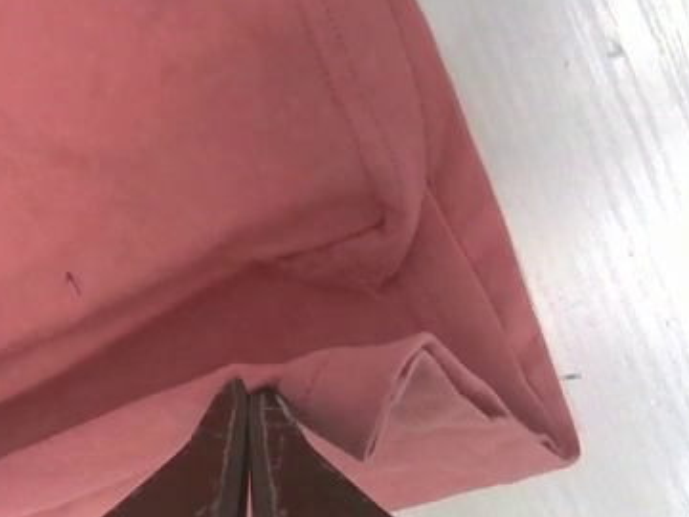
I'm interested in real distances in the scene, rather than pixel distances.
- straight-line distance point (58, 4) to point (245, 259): 9 cm
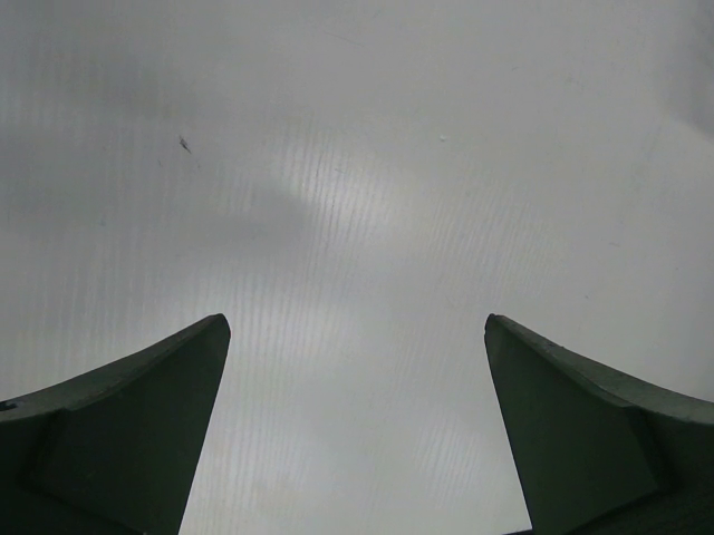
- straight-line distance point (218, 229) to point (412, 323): 13 cm
